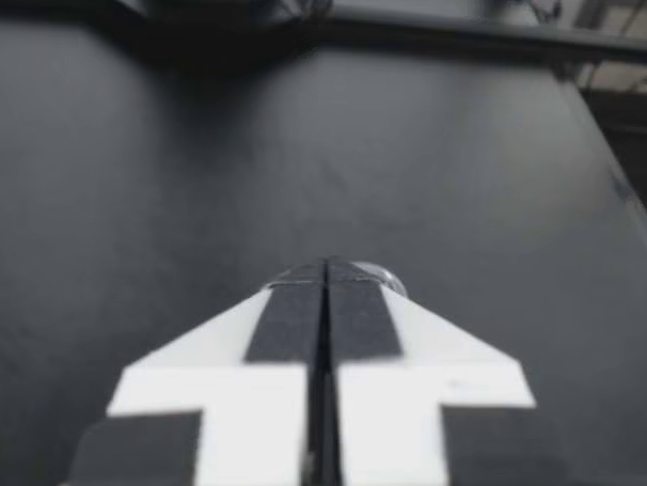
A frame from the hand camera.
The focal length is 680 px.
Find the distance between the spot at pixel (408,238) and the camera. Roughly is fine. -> 0.42 m.
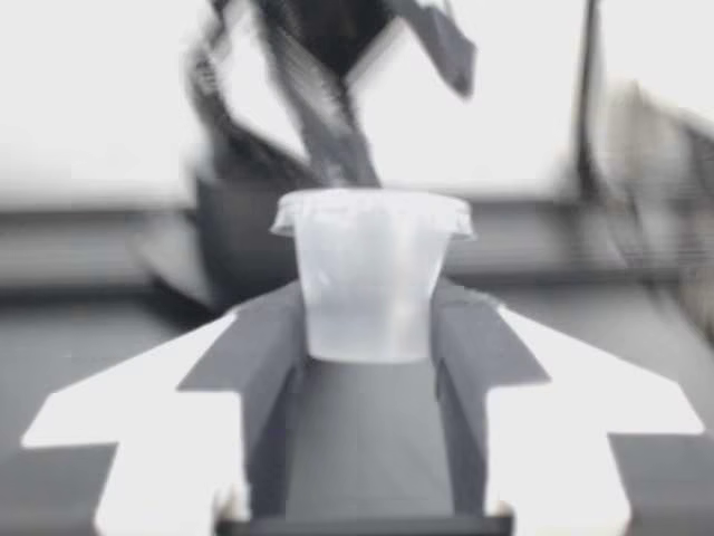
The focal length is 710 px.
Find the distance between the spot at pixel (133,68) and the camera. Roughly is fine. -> 0.81 m.
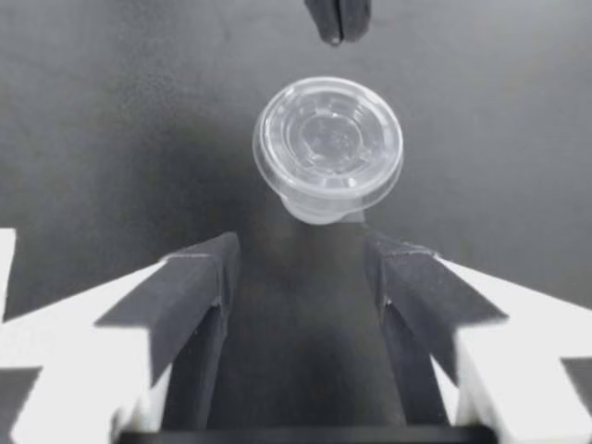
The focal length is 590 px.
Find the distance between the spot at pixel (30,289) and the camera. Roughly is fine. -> 0.17 m.
